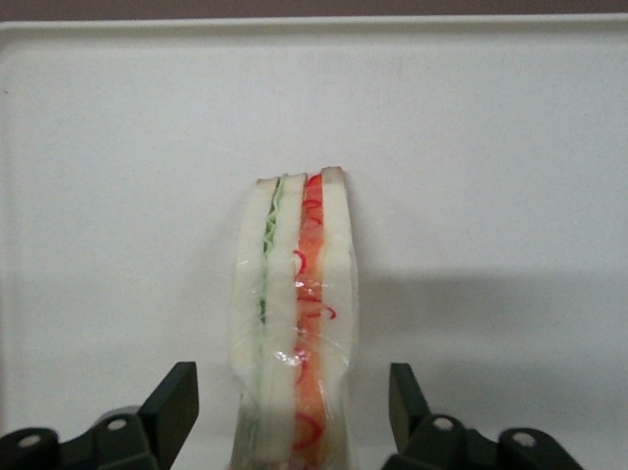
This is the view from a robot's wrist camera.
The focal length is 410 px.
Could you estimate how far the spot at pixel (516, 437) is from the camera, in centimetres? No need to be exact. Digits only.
10
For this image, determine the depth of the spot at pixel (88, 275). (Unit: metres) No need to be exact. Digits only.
0.23
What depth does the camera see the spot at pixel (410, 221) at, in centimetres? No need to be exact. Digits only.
22
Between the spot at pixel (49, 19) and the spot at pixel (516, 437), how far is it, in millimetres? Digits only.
284
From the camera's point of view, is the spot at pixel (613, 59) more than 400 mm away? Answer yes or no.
no
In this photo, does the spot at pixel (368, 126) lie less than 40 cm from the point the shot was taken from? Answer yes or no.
yes
